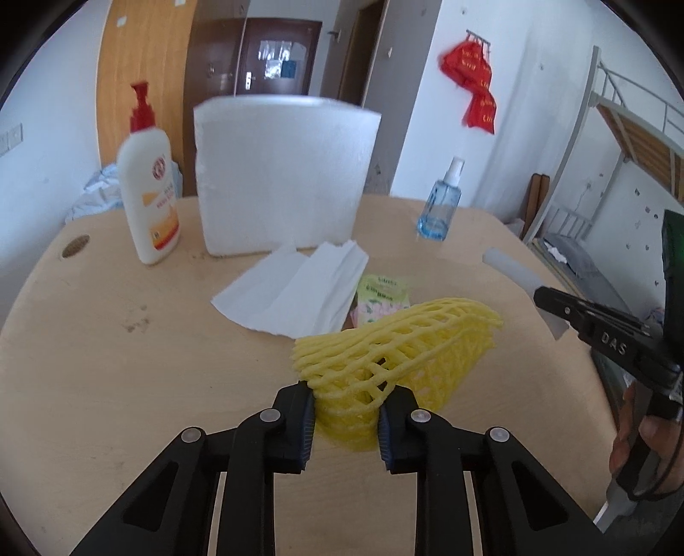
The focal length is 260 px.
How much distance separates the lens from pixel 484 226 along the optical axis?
1.556 feet

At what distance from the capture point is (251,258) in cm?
27.3

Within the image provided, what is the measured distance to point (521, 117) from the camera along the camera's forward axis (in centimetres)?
125.4

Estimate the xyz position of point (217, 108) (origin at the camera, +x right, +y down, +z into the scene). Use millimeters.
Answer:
(-102, -154, 155)

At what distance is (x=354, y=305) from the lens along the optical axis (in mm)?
232

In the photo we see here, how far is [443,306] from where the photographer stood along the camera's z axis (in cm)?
11.5

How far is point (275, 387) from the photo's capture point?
0.177 meters

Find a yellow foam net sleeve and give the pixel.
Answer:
[398,351]

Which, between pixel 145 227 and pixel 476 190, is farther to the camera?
pixel 476 190

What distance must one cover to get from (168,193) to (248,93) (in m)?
3.749

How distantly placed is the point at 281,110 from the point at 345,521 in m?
0.303

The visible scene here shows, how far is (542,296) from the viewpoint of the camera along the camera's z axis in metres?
0.170

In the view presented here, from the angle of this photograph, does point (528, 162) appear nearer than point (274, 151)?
No

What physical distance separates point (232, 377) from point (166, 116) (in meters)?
1.532

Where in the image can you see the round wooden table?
(107, 364)

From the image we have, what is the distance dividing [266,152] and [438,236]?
272mm

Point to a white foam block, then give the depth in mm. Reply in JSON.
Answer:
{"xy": [282, 180], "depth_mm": 226}

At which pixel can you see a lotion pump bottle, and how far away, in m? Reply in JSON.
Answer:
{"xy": [150, 184], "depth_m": 0.186}

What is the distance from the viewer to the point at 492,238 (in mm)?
438

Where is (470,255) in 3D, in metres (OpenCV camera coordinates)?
(0.193, -0.063, 0.365)
